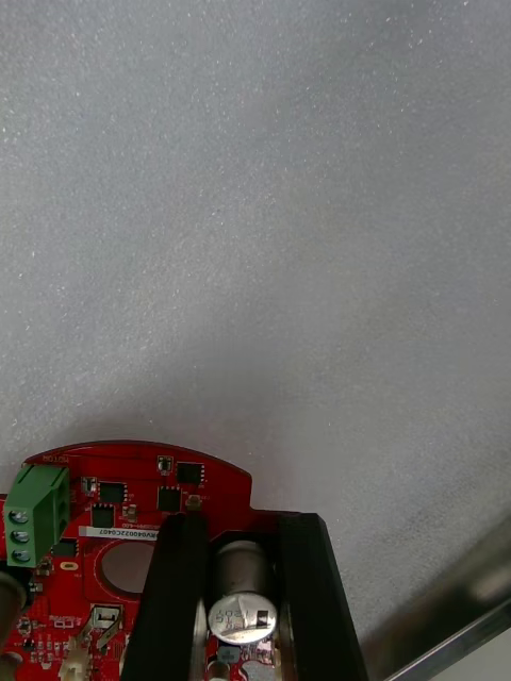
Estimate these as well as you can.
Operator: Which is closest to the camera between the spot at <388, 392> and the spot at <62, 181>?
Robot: The spot at <62, 181>
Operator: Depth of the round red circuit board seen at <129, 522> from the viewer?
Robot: 0.106 m
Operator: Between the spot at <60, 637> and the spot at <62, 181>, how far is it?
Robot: 0.118 m
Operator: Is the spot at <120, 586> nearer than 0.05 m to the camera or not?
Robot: No
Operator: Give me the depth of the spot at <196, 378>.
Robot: 0.109 m
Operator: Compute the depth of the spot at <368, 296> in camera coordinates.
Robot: 0.107 m
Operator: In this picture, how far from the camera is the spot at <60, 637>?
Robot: 0.112 m
